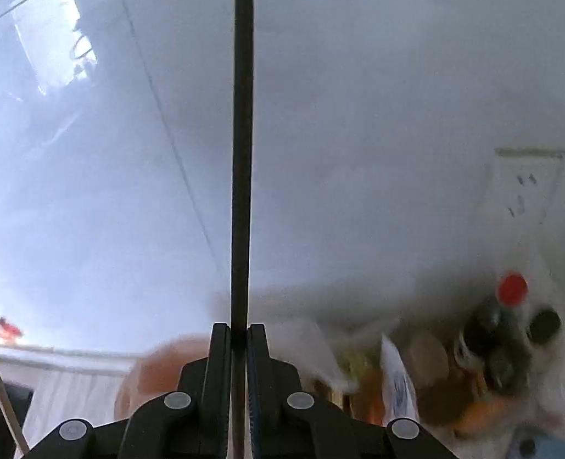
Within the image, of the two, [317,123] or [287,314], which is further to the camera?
[287,314]

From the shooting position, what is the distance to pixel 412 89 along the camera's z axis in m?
0.22

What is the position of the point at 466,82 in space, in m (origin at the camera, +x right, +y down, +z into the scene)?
(0.140, -0.110, 0.208)

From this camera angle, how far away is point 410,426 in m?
0.07

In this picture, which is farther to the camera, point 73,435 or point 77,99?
point 77,99

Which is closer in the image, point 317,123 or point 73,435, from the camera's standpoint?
point 73,435

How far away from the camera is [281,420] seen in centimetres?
7.1

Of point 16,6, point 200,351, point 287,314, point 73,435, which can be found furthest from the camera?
point 287,314

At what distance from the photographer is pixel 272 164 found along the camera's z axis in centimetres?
26.1

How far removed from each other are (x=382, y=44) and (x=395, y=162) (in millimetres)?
95

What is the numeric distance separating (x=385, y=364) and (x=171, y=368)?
0.22 metres

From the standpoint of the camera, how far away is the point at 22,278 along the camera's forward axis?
1.163 feet

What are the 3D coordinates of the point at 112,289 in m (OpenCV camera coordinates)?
(-0.202, 0.070, 0.360)

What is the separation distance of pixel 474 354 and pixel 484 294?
78mm

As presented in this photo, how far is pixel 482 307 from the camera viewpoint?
342mm

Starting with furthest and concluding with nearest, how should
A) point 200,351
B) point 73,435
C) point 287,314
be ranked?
point 287,314 > point 200,351 > point 73,435

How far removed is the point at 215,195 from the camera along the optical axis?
11.03 inches

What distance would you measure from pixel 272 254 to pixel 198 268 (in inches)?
3.11

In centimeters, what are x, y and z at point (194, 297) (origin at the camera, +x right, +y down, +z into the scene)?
(-9.9, 7.7, 36.6)

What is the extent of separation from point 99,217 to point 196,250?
10.2 cm

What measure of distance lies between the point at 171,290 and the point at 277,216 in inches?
6.20

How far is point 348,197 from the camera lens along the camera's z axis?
28.1cm

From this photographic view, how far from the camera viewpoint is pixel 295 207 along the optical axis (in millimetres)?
288
